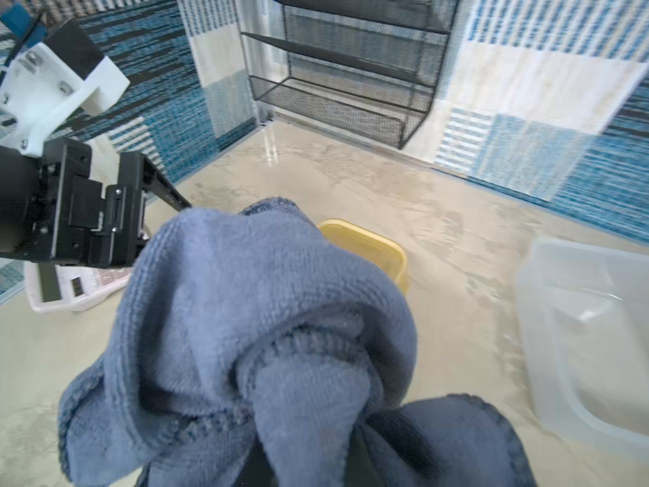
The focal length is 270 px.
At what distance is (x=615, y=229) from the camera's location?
0.47 m

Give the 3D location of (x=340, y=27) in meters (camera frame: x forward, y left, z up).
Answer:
(0.505, -0.028, 0.371)

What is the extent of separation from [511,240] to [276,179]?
1.315 ft

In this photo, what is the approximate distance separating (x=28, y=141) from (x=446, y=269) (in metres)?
0.44

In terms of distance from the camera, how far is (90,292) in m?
0.34

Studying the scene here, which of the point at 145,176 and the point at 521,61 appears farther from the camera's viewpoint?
the point at 521,61

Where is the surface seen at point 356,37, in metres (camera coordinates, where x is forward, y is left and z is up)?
(0.501, -0.056, 0.350)

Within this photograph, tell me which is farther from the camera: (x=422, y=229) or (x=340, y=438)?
(x=422, y=229)

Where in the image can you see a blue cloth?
(255, 315)

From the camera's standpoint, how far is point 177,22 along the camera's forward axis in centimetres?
47.7

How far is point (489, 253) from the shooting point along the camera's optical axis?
0.42 metres

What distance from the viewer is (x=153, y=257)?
0.07 m

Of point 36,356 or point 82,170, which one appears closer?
point 82,170

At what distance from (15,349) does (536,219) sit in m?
0.75

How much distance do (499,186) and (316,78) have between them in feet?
1.36

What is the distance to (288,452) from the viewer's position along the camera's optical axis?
0.206 ft

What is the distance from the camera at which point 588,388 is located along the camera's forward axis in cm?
30.5

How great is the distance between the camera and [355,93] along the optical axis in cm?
55.8
